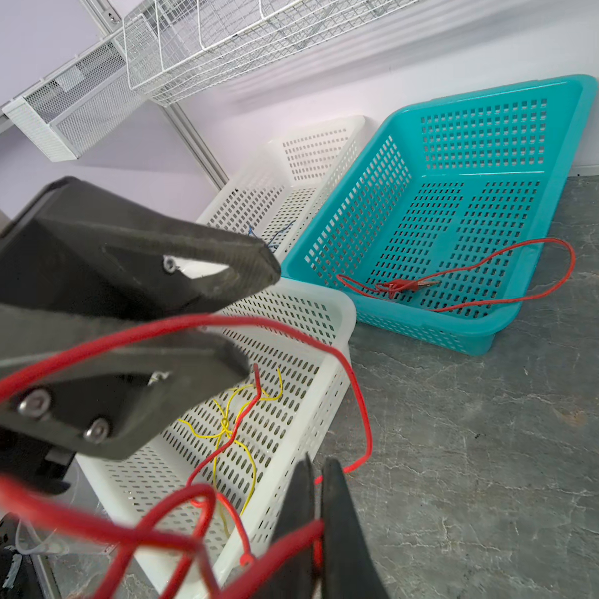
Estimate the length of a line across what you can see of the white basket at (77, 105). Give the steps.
Physical size ≈ 20.1 cm
Edge pixels: (30, 139), (125, 73)
Size in pixels = √((125 − 30)² + (139 − 73)²) = 116 px
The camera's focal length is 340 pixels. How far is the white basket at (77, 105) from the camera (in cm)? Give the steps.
Distance = focal length × physical size ÷ size in pixels = 340 × 20.1 ÷ 116 = 58.9 cm
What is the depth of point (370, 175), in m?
0.504
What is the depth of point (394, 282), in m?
0.432
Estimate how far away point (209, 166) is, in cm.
91.0
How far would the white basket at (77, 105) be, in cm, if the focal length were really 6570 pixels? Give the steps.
Distance = focal length × physical size ÷ size in pixels = 6570 × 20.1 ÷ 116 = 1138.4 cm
